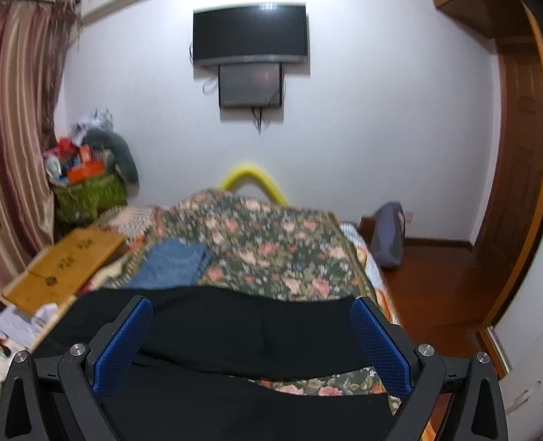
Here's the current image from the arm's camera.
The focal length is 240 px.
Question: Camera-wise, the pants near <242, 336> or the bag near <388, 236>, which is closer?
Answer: the pants

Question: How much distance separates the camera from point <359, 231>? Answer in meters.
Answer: 1.05 m

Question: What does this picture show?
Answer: A gripper is held over a bed with a floral cover and dark clothing laid on it, in a room with a screen on the far wall and a doorway on the right.

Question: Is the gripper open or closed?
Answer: It is open.

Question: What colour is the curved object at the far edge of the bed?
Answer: The curved object is yellow.

